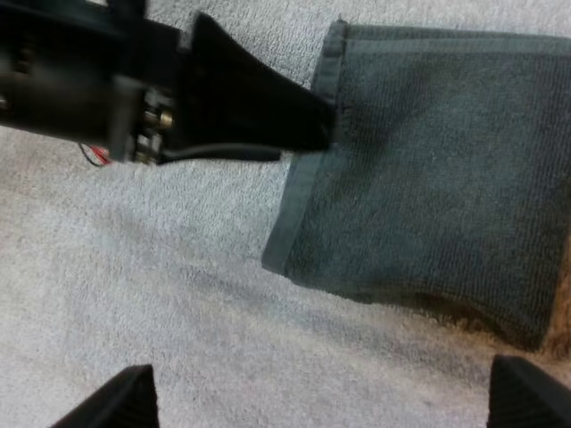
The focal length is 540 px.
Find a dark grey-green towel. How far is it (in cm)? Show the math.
Location: (437, 200)
Edges: (404, 295), (477, 33)
Span in the image = √((477 − 404)² + (295 − 33)²) = 272 px
Physical span ≈ 15.0 cm
Depth = focal length × physical span ÷ span in the image = 540 × 15.0 ÷ 272 = 29.8 cm
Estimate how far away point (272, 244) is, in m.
0.34
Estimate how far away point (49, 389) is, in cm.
39.8
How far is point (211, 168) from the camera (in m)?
0.36
